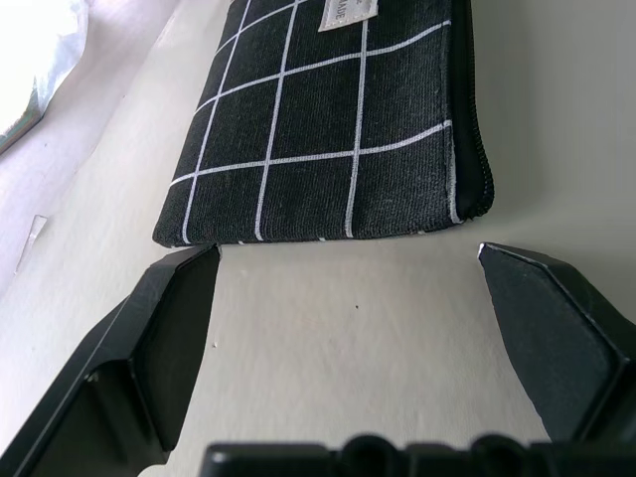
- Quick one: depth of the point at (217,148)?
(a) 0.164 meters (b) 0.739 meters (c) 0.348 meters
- a
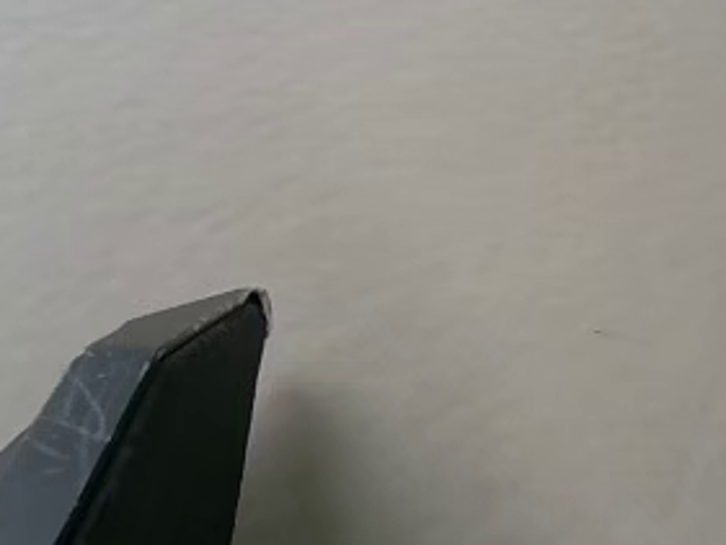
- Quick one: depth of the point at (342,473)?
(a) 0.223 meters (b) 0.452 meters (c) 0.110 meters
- c
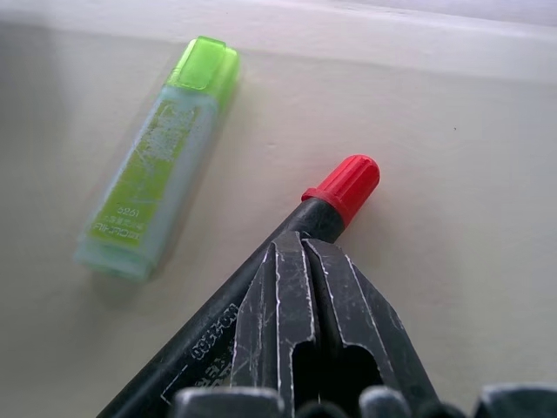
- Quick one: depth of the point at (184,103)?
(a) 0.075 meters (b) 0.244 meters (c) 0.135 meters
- c
